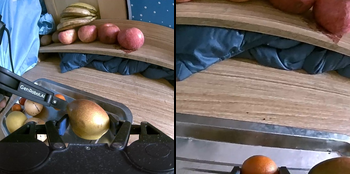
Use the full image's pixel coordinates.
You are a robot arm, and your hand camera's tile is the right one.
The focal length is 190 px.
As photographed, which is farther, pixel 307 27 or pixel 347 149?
pixel 307 27

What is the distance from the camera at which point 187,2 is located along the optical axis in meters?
0.216

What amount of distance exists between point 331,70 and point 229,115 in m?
0.197

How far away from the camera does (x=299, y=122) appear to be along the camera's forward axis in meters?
0.228

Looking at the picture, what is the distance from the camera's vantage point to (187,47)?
217 millimetres

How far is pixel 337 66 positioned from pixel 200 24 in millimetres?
211

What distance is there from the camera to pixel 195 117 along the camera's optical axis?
0.180 metres

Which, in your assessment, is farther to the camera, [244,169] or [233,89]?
[233,89]

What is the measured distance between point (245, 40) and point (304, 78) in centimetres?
10.4

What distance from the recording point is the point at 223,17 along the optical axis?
8.30 inches

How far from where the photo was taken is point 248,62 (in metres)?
0.268

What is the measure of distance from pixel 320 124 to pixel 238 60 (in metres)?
0.145

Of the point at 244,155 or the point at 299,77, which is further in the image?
the point at 299,77

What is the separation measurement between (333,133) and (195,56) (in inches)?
7.69

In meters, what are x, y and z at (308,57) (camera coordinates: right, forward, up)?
(0.067, 0.275, 0.046)

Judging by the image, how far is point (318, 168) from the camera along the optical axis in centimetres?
14.3

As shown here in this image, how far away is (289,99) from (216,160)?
0.124 metres

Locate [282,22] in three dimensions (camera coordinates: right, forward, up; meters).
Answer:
(0.024, 0.231, 0.084)

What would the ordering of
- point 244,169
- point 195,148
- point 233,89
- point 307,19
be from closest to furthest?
point 244,169 → point 195,148 → point 233,89 → point 307,19

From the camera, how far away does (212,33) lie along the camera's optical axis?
21.9 cm

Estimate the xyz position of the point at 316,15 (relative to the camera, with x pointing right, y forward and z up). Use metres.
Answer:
(0.074, 0.244, 0.104)

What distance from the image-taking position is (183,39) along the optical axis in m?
0.216

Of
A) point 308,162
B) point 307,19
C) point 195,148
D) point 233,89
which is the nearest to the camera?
point 195,148
